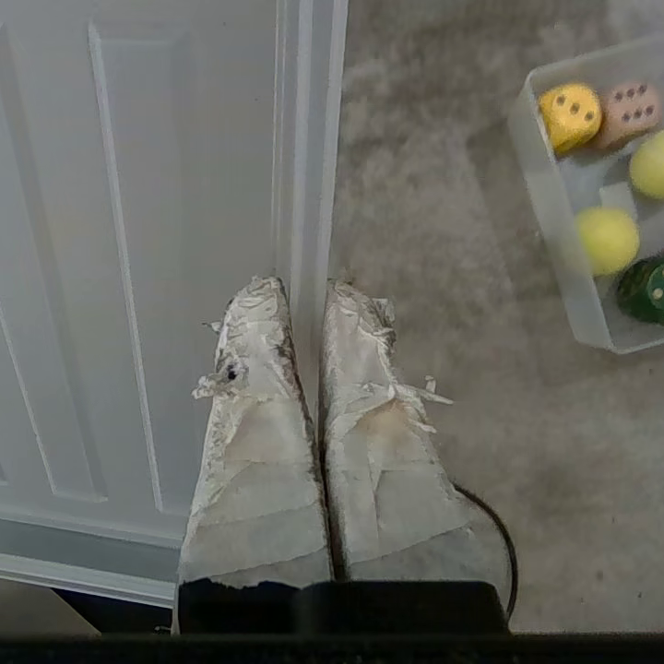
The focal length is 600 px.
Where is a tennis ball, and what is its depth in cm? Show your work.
Position in the image: (607, 229)
Endpoints: (599, 207), (621, 268)
Size in pixels = √((621 - 599)² + (268 - 207)²) = 65 px
True size ≈ 5.9 cm
Depth = focal length · true size / size in pixels = 600 · 5.9 / 65 = 54.5 cm
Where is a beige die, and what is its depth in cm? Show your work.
Position in the image: (632, 104)
Endpoints: (608, 91), (635, 136)
Size in pixels = √((635 - 608)² + (136 - 91)²) = 52 px
True size ≈ 4.8 cm
Depth = focal length · true size / size in pixels = 600 · 4.8 / 52 = 55.4 cm
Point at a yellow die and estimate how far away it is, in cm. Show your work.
Position in the image: (570, 107)
Endpoints: (562, 85), (582, 143)
Size in pixels = √((582 - 562)² + (143 - 85)²) = 61 px
True size ≈ 5.6 cm
Depth = focal length · true size / size in pixels = 600 · 5.6 / 61 = 55.1 cm
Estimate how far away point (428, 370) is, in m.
0.582
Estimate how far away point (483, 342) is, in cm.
58.1
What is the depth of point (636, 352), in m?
0.575
